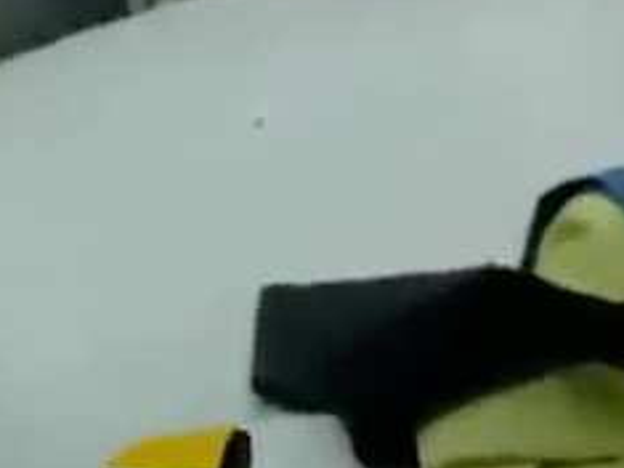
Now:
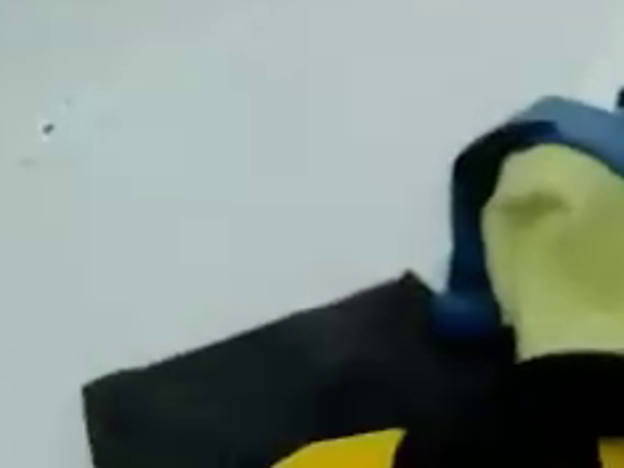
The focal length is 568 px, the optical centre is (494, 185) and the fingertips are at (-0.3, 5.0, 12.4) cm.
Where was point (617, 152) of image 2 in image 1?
out of view
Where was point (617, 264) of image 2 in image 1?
[617, 276]
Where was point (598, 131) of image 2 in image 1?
out of view
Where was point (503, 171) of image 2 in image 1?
[563, 206]
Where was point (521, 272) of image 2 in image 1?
[555, 267]
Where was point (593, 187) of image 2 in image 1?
[612, 223]
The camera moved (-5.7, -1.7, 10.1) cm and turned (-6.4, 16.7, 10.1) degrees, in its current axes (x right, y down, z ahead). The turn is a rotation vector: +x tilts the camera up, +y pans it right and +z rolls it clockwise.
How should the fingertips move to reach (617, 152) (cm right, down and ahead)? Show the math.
Same point in image 1: out of view, so can't triangulate
Depth by eye ≈ 20.8 cm
Right of the camera = (x − centre x) × depth ÷ focal length = (617 − 494) × 20.8 ÷ 568 = 4.5 cm
Down from the camera = (y − centre y) × depth ÷ focal length = (152 − 185) × 20.8 ÷ 568 = -1.2 cm
From the fingertips = (right, down, depth) − fingertips = (4.5, -1.2, 20.8) − (-0.3, 5.0, 12.4) = (4.8, -6.2, 8.4) cm
Between the fingers? no
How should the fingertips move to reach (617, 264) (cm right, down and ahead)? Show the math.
Same point in image 1: (617, 276)
Lens distortion: small
Corrected for the turn = (617, 276) rotated by (6.4, -16.7, -10.1) degrees = (458, 203)
Parallax in x = 458 − 617 = -159 px
Pixels from centre = 458 − 494 = -36 px
Depth = (focal length × move right − pixels from centre × move ahead) ÷ parallax = (568 × (-5.7) − (-36) × 10.1) ÷ (-159) = (-3237.6 − (-363.6)) ÷ (-159) = -2874 ÷ (-159) = 18.1 cm
Right of the camera = (x − centre x) × depth ÷ focal length = (617 − 494) × 18.1 ÷ 568 = 3.9 cm
Down from the camera = (y − centre y) × depth ÷ focal length = (264 − 185) × 18.1 ÷ 568 = 2.5 cm
From the fingertips = (right, down, depth) − fingertips = (3.9, 2.5, 18.1) − (-0.3, 5.0, 12.4) = (4.2, -2.5, 5.7) cm
Between the fingers? no
